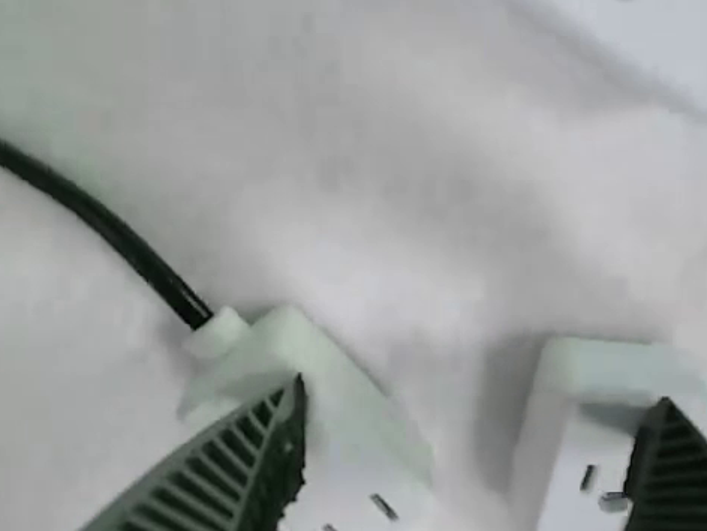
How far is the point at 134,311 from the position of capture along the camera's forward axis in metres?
0.131

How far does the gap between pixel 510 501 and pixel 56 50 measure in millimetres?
127

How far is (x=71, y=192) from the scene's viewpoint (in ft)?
0.397

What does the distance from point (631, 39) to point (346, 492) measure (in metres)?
0.088

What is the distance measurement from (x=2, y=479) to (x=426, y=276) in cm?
10.3

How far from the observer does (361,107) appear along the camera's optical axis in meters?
0.117

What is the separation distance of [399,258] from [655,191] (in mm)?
47

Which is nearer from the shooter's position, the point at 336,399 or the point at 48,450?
the point at 336,399

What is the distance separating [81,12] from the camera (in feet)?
0.364

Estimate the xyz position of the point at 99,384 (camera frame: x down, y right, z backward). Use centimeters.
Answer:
(2.4, -5.2, -13.8)

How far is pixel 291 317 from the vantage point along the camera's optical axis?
5.01 inches

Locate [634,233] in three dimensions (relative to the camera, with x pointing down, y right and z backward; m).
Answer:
(-0.006, 0.052, -0.126)

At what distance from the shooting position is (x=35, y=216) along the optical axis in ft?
0.409

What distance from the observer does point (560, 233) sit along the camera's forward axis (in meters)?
0.126

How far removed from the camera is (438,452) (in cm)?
14.5

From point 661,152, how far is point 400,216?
47 millimetres

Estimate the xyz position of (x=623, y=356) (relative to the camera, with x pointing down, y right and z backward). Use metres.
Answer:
(0.017, 0.052, -0.131)

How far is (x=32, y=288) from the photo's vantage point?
0.130m

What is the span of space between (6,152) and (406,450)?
0.090 meters
